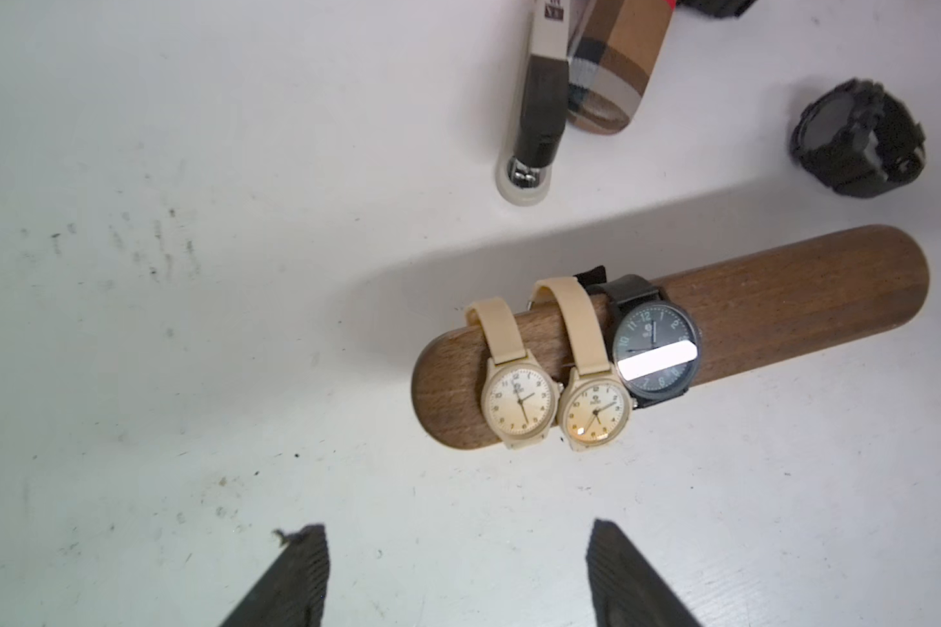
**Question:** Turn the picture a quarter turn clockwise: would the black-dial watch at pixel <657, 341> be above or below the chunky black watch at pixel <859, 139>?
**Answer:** Above.

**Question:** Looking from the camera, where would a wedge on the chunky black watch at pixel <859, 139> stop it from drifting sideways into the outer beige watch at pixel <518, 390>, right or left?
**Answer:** Left.

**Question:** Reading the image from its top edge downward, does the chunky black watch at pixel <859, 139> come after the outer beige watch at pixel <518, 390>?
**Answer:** No.

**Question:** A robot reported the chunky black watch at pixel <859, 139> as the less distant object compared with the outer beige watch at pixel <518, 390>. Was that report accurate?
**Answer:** No.

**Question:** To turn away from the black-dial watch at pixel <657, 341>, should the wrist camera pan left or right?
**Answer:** Left.

